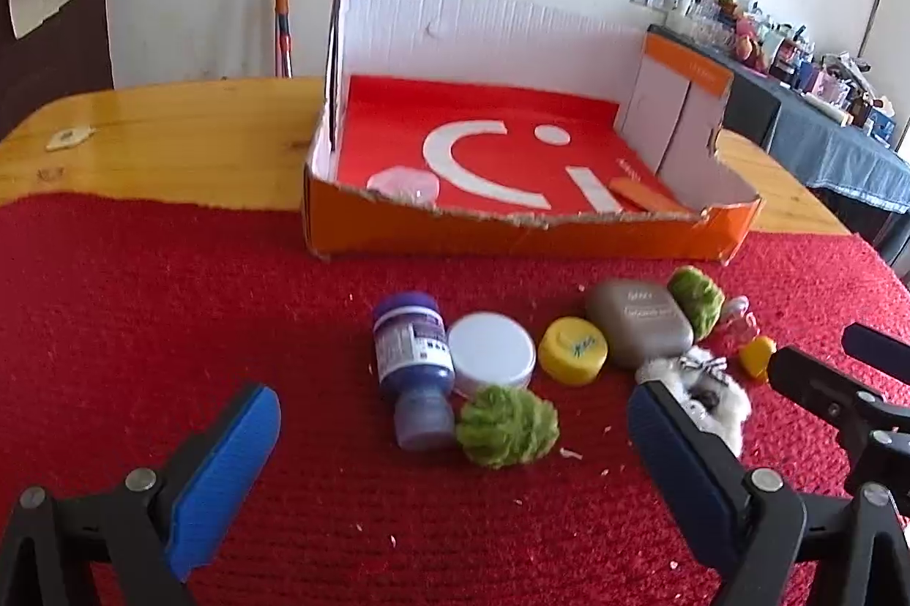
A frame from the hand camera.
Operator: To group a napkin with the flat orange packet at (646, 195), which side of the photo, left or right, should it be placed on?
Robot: right
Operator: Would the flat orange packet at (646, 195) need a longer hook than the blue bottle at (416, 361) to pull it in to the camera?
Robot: yes
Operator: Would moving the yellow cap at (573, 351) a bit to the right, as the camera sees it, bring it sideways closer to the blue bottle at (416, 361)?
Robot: no
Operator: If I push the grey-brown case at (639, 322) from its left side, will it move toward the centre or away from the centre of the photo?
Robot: away from the centre
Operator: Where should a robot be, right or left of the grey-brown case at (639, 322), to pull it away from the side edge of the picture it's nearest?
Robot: left
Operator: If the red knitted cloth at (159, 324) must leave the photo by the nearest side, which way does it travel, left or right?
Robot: left
